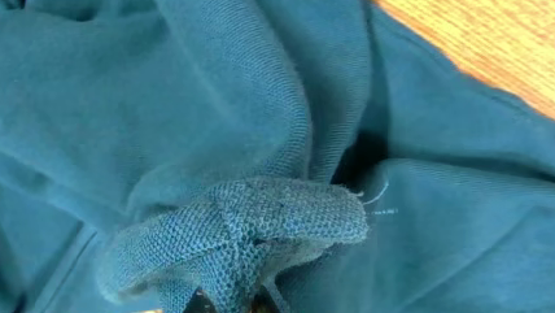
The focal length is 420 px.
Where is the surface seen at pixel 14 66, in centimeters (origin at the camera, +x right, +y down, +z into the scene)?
(-11.4, -3.9, 17.1)

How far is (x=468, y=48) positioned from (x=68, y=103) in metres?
0.179

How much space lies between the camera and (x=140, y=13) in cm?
18.9

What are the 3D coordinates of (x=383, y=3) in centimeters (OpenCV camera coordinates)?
(4.7, -6.9, 19.3)

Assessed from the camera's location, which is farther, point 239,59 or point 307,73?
point 307,73

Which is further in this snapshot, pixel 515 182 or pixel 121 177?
pixel 515 182

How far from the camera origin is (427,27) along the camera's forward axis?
19.3cm

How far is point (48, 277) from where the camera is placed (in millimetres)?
245

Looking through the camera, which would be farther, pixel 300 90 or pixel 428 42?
pixel 428 42

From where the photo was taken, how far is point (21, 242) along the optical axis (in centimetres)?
24.3

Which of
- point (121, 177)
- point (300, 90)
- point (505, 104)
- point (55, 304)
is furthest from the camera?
point (55, 304)

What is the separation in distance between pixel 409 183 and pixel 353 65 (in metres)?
0.062

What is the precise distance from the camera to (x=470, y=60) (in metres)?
0.195

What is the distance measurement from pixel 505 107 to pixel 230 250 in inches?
6.14

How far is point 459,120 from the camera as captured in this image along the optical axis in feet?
0.643

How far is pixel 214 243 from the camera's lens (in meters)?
0.089

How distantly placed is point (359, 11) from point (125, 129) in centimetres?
11.0

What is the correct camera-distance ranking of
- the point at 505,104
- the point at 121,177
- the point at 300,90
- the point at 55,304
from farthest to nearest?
the point at 55,304
the point at 505,104
the point at 121,177
the point at 300,90

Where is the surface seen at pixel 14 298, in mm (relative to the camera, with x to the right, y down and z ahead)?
(-164, 88, 248)

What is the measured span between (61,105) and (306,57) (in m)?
0.107

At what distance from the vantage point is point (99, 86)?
17.9 cm

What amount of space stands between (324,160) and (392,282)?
0.078m

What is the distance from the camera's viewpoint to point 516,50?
191 millimetres
